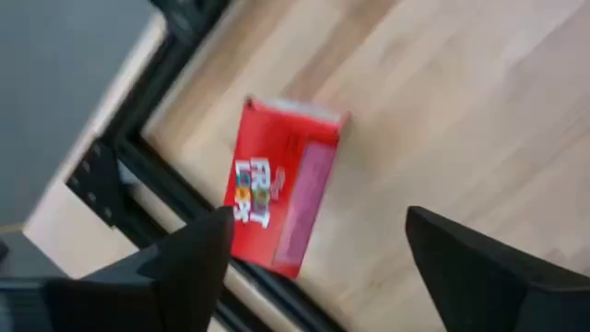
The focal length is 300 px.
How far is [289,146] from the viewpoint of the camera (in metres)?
0.121

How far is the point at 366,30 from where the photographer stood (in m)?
0.221

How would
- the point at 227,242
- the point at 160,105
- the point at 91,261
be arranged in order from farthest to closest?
the point at 91,261 > the point at 160,105 > the point at 227,242

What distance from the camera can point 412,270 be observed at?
0.828 ft

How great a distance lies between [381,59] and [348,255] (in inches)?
6.44

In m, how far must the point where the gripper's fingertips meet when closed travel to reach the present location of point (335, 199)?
0.145

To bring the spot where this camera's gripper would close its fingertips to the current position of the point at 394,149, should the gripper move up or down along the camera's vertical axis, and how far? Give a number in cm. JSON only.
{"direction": "up", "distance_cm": 3.4}

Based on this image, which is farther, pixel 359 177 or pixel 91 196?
pixel 91 196

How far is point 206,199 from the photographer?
278mm

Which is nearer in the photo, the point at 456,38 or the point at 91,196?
the point at 456,38

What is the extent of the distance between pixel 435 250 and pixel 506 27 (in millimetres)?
198

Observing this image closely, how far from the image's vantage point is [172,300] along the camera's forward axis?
0.063 m

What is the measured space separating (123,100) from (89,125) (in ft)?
0.208

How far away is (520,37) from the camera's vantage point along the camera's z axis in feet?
0.668

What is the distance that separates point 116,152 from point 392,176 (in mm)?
241

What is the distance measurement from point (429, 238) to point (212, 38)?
0.228 metres

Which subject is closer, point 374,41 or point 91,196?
point 374,41

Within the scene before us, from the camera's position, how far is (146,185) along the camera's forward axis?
10.63 inches

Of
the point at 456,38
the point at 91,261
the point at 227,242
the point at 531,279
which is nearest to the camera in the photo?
the point at 531,279

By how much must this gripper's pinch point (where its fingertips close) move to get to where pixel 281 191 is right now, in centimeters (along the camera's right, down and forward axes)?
(-1.7, -1.0, 1.6)

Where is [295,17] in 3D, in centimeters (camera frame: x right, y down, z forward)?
(-0.1, -11.6, 22.8)

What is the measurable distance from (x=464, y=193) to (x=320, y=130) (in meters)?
0.168

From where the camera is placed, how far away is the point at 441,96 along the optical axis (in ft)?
0.724

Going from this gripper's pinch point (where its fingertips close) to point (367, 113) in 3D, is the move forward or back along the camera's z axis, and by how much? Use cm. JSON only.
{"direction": "forward", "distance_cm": 12.3}

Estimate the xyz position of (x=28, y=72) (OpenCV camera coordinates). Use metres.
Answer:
(-1.210, -0.433, 1.329)

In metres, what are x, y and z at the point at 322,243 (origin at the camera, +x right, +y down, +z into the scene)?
(0.022, 0.066, 0.263)

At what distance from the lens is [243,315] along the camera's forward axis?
0.282 m
